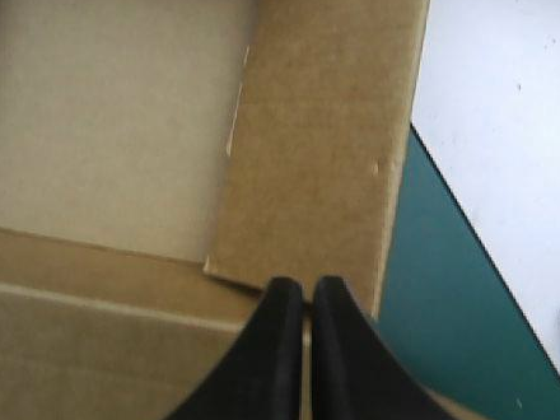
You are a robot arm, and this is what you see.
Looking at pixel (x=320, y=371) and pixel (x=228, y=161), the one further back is pixel (x=228, y=161).
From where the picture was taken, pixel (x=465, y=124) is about 15 inches away.
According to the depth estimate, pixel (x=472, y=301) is 14 inches from the camera.
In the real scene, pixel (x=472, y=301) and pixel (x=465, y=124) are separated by 4 inches, point to point.
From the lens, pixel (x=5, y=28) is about 13 inches away.
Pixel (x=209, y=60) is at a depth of 14 inches.
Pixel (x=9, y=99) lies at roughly 13 inches from the camera.
